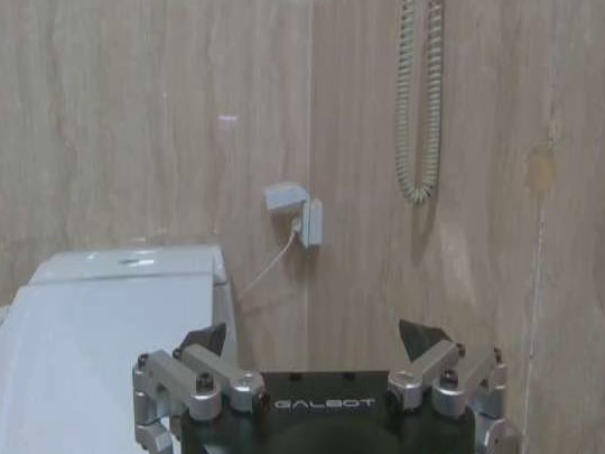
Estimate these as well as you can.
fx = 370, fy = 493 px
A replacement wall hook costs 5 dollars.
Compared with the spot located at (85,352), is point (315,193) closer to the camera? nope
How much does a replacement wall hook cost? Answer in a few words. 5 dollars
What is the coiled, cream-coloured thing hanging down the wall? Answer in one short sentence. It is a coiled cord, like the kind on a telephone handset.
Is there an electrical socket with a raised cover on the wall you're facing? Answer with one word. Yes
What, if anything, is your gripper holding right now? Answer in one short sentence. My gripper isn't holding anything.
